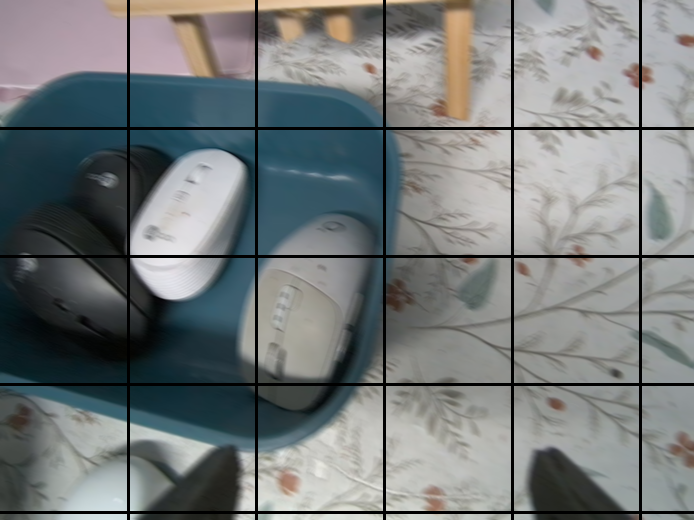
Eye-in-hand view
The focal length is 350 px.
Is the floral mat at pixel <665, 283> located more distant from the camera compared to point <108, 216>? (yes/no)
no
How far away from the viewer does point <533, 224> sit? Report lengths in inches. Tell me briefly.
Roughly 8.1 inches.
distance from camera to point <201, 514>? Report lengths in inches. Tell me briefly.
About 3.2 inches from the camera.
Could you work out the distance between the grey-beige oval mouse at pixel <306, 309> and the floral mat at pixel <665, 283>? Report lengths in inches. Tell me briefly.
Roughly 7.8 inches in a straight line.
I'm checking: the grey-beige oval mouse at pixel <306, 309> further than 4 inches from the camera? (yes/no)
yes
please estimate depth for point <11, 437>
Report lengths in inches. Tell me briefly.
I'd estimate 10.1 inches.
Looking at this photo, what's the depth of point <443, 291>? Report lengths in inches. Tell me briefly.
It's 8.3 inches away.
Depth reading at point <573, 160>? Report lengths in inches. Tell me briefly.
It's roughly 8.3 inches from the lens.
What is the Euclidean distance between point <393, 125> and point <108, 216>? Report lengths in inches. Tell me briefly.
Best guess: 7.6 inches.
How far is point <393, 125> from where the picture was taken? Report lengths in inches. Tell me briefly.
The depth is 9.8 inches.
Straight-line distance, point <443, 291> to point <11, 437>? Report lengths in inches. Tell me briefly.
Best guess: 11.6 inches.
